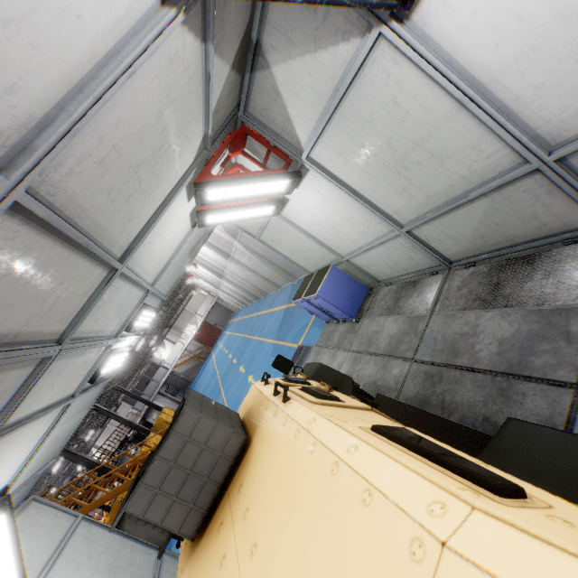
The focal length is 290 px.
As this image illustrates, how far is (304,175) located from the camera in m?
4.57

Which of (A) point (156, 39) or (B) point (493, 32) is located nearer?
(A) point (156, 39)

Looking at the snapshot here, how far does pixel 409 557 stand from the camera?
28.6 inches

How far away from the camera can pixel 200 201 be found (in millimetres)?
4324

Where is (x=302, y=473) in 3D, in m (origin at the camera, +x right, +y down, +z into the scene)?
(0.06, 0.85, 1.34)

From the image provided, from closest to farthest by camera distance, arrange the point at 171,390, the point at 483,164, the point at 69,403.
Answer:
the point at 483,164 → the point at 69,403 → the point at 171,390

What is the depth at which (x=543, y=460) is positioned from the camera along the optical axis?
1.31m

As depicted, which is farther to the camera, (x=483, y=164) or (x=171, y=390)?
(x=171, y=390)

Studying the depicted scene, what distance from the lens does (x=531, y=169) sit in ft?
8.92

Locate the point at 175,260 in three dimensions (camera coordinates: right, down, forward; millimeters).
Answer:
(-2321, -583, 5918)

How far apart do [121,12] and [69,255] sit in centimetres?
170

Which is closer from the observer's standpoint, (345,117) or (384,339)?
(345,117)

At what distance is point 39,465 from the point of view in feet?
17.5

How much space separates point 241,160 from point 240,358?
627 inches

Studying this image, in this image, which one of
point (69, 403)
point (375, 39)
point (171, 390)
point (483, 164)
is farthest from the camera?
point (171, 390)

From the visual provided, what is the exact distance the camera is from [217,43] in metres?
2.55

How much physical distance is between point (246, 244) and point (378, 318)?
36.3ft

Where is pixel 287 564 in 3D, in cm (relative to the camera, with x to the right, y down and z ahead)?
(-1, 105, 109)

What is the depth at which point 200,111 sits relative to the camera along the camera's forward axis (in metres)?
3.01

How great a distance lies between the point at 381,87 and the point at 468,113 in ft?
2.73

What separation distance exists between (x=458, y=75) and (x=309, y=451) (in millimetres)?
3017

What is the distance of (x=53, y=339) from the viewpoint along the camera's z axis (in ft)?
9.64

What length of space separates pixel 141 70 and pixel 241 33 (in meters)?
1.56
